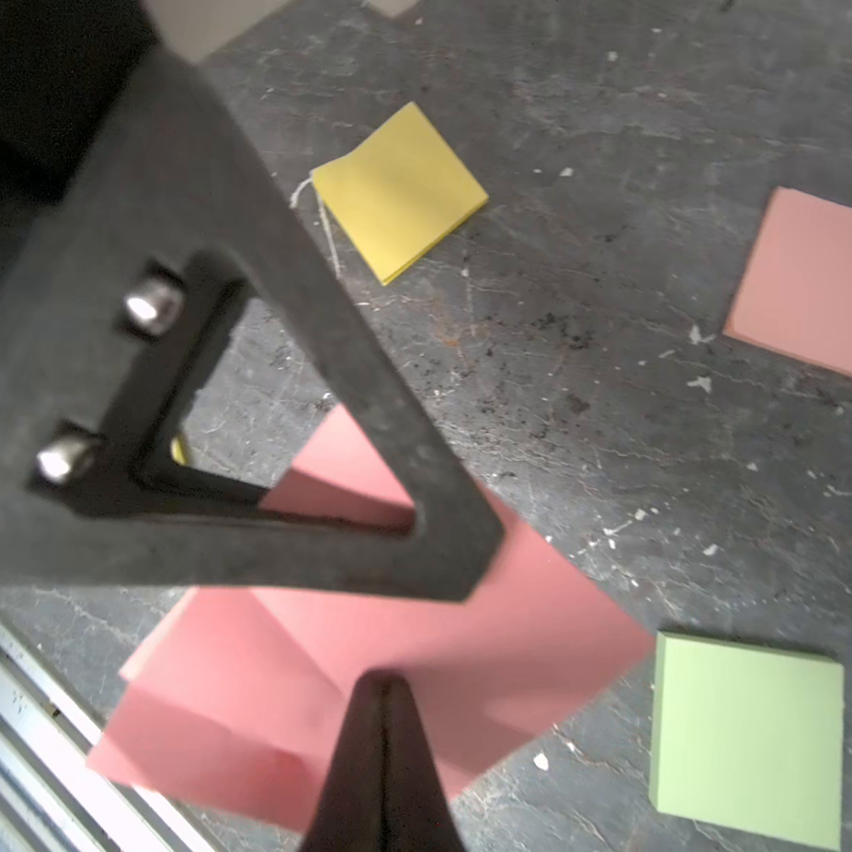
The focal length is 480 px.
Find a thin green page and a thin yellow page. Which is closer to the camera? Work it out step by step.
Thin green page: pixel (744, 705), depth ~ 23.1 cm
Thin yellow page: pixel (398, 190), depth ~ 28.8 cm
Depths: 23.1 < 28.8
Closer: thin green page
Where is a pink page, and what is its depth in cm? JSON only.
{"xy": [838, 268], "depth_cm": 24.5}
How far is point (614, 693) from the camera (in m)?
0.248
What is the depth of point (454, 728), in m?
0.094
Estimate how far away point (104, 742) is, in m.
0.084
